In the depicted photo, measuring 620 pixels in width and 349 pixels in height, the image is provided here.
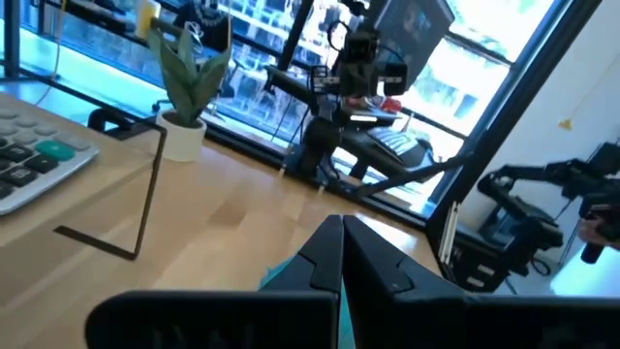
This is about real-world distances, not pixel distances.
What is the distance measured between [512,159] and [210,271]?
2.821m

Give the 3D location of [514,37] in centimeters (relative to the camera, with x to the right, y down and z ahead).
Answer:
(178.9, -124.4, 274.4)

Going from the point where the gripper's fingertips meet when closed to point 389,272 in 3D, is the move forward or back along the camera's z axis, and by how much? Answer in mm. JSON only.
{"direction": "back", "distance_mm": 44}

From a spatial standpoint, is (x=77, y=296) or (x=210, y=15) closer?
(x=77, y=296)

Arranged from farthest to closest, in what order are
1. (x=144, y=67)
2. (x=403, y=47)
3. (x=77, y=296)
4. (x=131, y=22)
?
(x=144, y=67)
(x=131, y=22)
(x=403, y=47)
(x=77, y=296)

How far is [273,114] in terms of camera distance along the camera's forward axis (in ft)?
10.877

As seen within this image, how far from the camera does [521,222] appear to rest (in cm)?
81.7

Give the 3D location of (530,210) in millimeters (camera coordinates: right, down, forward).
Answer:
(590, 89, 842)

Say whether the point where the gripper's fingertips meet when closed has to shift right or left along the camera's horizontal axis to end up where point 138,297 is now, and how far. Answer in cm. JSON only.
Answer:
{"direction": "left", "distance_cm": 3.0}

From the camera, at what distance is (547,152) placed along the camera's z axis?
2.520 meters

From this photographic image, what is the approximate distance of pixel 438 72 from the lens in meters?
2.900

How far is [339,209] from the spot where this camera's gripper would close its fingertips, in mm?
626

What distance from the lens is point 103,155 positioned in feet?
0.953

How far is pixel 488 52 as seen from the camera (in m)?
2.810

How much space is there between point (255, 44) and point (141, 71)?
131.4 cm

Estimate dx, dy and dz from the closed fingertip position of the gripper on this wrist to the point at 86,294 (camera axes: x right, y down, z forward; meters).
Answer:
(-0.245, 0.102, 0.214)

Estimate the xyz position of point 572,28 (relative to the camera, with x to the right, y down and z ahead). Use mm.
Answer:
(519, -299, 621)

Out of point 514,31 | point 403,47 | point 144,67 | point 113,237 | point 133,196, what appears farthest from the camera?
point 144,67

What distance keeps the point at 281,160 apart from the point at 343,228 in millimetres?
720

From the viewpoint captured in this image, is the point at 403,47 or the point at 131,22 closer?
the point at 403,47

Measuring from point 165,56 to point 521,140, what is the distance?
277.4 centimetres

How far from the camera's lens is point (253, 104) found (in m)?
3.284

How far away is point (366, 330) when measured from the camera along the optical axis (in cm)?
7.3

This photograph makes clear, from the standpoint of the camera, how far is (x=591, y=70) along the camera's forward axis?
2.291 metres

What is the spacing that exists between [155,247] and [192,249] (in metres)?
0.047

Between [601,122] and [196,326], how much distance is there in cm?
328.0
